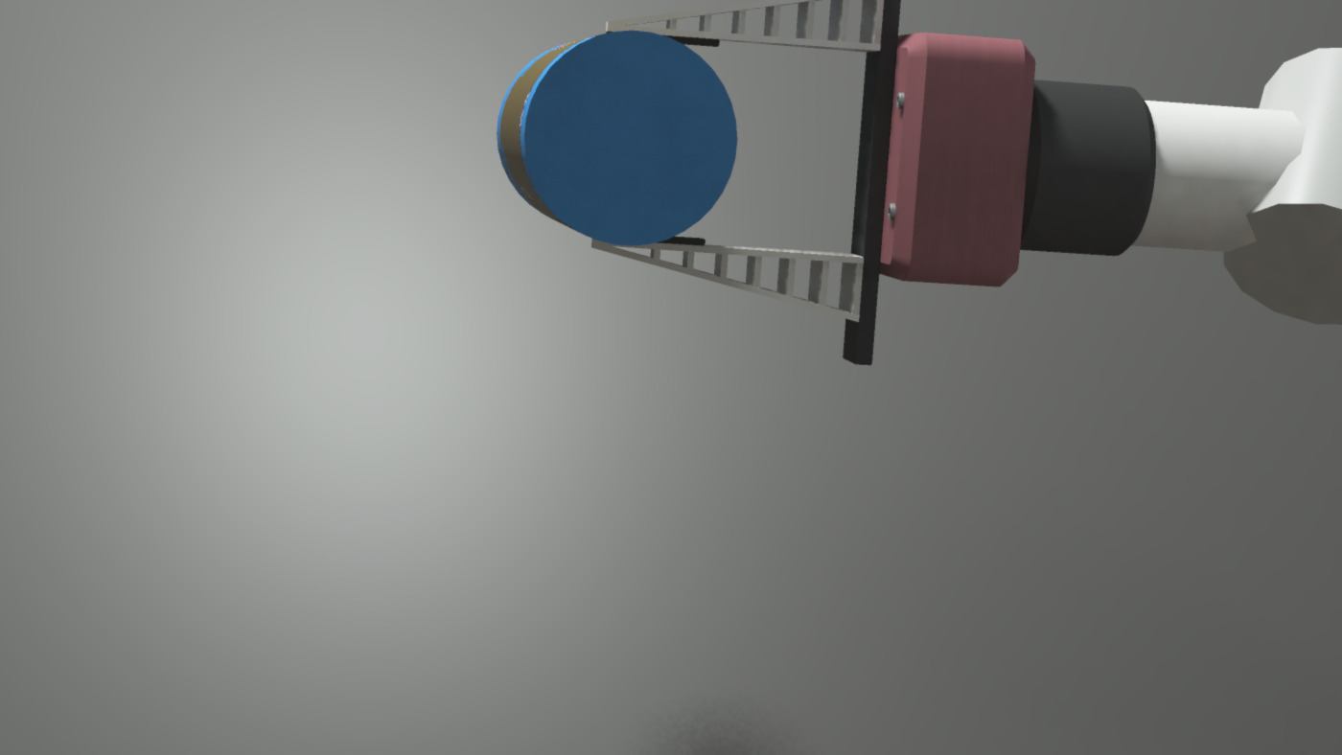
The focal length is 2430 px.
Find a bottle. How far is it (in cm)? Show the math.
Pixel: (619, 136)
Edges: (571, 228), (667, 37)
Apparent span = √((667 - 571)² + (228 - 37)²) = 214 px
True span ≈ 5.9 cm
Distance = focal length × true span / apparent span = 2430 × 5.9 / 214 = 67.0 cm
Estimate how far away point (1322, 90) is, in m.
0.776
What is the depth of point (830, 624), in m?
0.938
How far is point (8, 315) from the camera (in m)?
1.003
